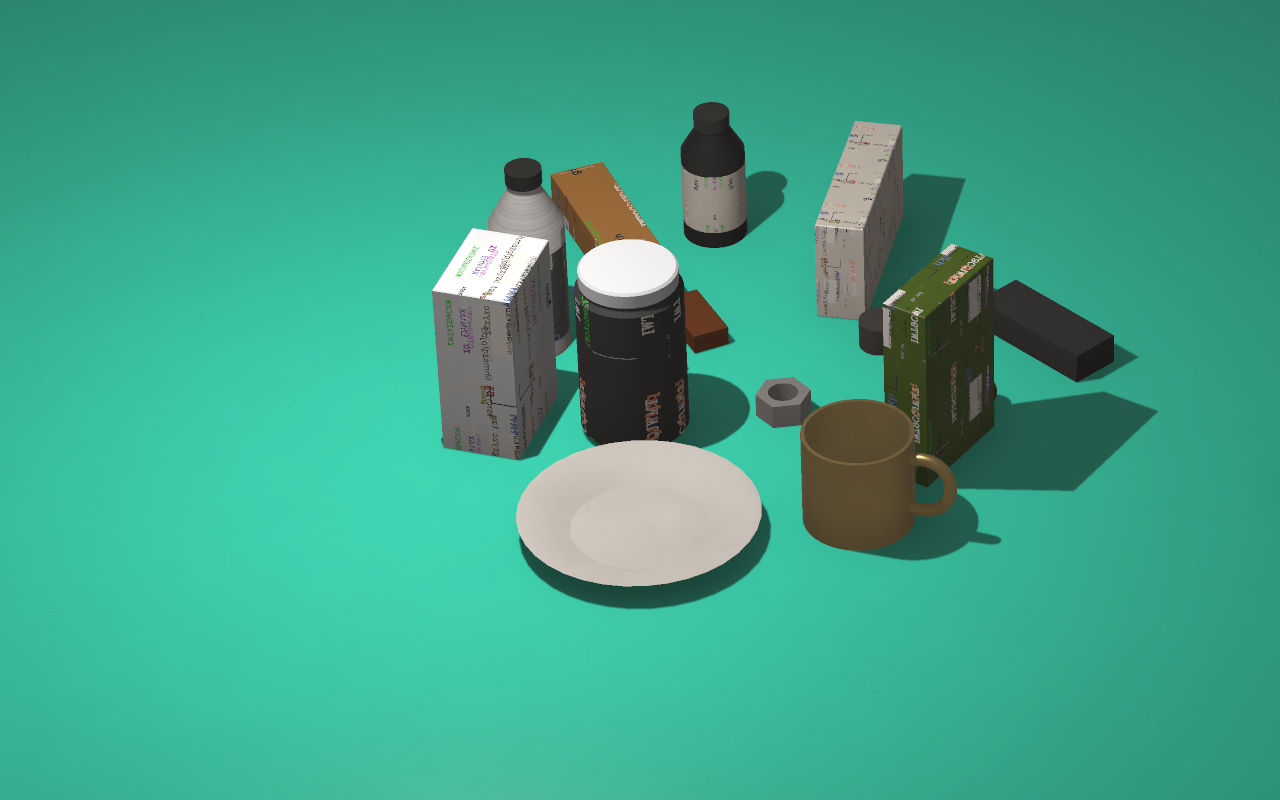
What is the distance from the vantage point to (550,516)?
4412mm

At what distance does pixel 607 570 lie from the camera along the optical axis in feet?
14.284

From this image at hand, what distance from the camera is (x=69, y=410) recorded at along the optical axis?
4.573 m

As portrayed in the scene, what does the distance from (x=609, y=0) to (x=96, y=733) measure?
109.2 cm

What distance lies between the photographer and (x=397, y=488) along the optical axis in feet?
14.658

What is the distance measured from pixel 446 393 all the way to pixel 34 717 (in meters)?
0.448

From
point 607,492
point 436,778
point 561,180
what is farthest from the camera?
point 561,180

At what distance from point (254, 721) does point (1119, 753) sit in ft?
2.109

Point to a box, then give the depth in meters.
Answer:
(943,354), 4.391 meters

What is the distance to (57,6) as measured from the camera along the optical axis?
5087mm

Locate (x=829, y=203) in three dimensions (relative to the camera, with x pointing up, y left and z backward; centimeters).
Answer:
(16.0, -15.4, -461.3)

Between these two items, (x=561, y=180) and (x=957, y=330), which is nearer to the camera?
(x=957, y=330)

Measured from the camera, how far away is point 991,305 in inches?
174.52

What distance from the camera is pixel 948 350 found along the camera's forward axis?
4396 mm

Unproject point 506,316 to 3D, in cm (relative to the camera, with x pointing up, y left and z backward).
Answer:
(6.5, 10.4, -441.3)

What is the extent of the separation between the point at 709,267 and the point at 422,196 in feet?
0.888

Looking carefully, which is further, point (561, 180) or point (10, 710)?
point (561, 180)

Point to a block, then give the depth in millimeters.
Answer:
(703, 324), 4604 millimeters

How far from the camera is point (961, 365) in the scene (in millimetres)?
4422
